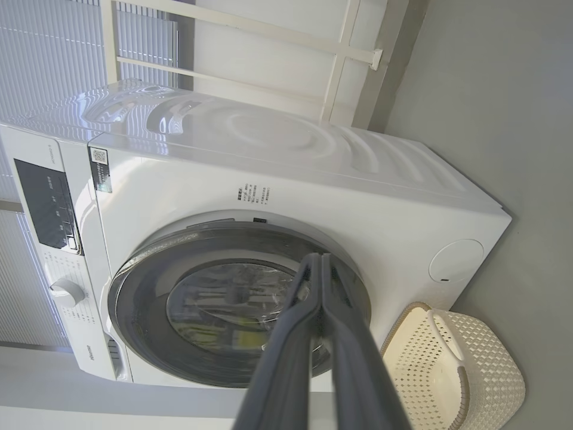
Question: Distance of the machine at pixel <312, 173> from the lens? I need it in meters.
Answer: approx. 0.449 m

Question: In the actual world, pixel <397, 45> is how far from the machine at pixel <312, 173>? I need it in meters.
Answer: approx. 0.841 m

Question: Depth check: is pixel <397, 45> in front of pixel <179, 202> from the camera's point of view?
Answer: no

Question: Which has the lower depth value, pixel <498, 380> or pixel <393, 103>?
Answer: pixel <498, 380>

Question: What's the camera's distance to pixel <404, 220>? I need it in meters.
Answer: approx. 0.468 m

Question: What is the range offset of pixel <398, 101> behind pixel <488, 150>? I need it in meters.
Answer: approx. 0.496 m

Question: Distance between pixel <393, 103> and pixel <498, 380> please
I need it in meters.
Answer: approx. 0.998 m

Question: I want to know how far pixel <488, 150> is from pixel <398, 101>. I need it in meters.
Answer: approx. 0.577 m

